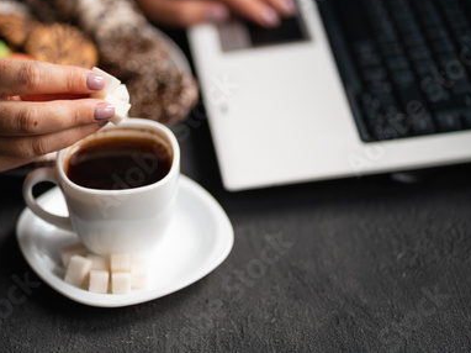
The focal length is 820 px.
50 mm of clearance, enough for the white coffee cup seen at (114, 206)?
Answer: nope
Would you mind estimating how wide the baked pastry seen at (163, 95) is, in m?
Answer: approximately 0.049 m
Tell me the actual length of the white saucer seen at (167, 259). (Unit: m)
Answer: approximately 0.136 m
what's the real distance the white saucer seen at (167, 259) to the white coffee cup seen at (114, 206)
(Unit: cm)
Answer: approximately 7.2 cm
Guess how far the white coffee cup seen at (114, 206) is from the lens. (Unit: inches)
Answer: approximately 18.8 in
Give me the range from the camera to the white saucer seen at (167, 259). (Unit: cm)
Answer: approximately 53.2 cm
